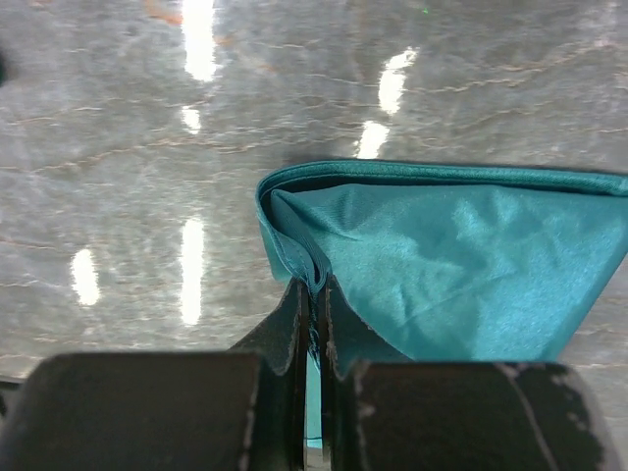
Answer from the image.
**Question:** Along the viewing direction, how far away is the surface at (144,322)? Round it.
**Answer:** Seen from the camera, the surface at (144,322) lies at a depth of 25 centimeters.

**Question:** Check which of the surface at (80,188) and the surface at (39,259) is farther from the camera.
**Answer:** Ranking the surface at (80,188) and the surface at (39,259) by depth, the farther comes out as the surface at (39,259).

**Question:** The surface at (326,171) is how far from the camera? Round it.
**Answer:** The range from the camera to the surface at (326,171) is 18 centimeters.

